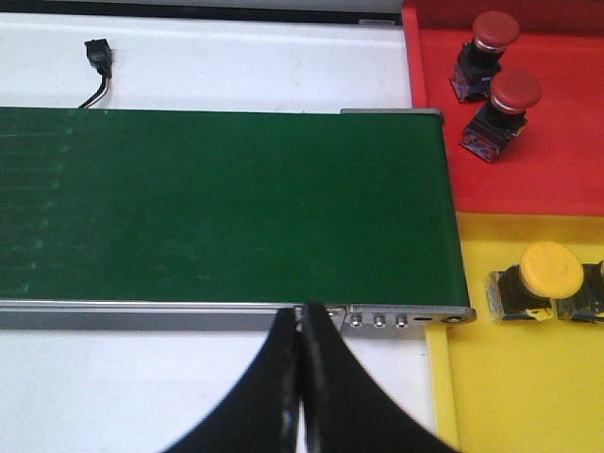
(1) Pulling the smooth red tray seen at (548, 172) to centre it in the picture: is the leading edge its left or right side?
Solution: Left
(2) Would a small pan to the left move the smooth red tray seen at (548, 172) closer to the edge of the picture?
Solution: Yes
